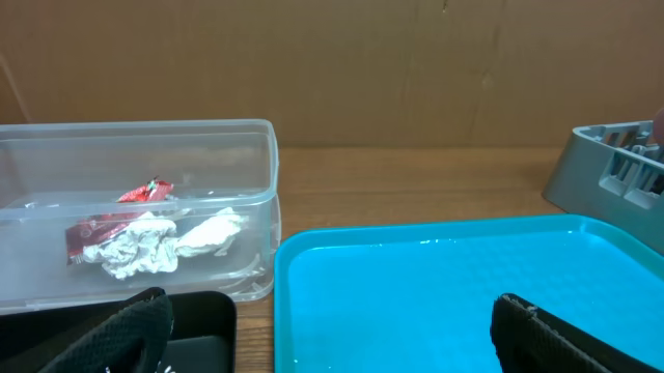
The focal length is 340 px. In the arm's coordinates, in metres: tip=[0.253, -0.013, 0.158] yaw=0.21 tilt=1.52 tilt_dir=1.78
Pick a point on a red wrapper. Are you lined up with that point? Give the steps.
Red wrapper: at (100, 227)
Where the gripper would land, going straight down: below the picture
Gap right in the picture ~ -0.182 m
Gap up in the picture ~ 0.151 m
Picture right, in the arm's axes = (cos(yaw), sin(yaw)) = (cos(0.21), sin(0.21)) = (0.978, 0.208)
Picture up, in the arm's axes = (-sin(yaw), cos(yaw)) = (-0.208, 0.978)
Move = gap right * picture right + gap up * picture up = -0.182 * (0.978, 0.208) + 0.151 * (-0.208, 0.978) = (-0.209, 0.110) m
Target = tip + move = (0.253, -0.013) + (-0.209, 0.110) = (0.044, 0.097) m
Length of the move = sqrt((-0.209)**2 + 0.110**2) = 0.236 m
Lined up (within 0.02 m)? 0.236 >= 0.02, so no
